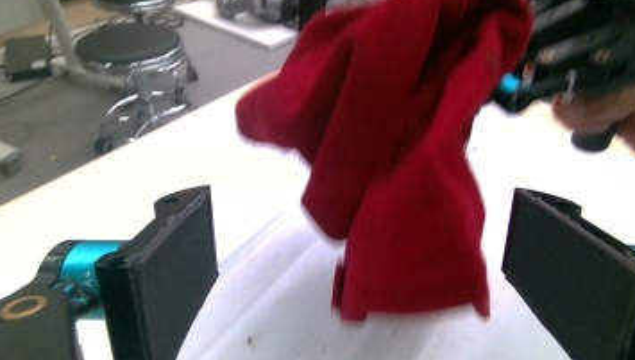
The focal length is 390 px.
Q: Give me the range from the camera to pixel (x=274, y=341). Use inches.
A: 11.7
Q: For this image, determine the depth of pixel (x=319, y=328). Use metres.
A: 0.308
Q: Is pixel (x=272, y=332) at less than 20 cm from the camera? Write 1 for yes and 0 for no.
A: 0
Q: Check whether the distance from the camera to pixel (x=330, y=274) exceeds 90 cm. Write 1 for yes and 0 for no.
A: 0
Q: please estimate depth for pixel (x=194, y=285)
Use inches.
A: 3.5
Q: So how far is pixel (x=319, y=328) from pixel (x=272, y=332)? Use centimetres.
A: 3.7
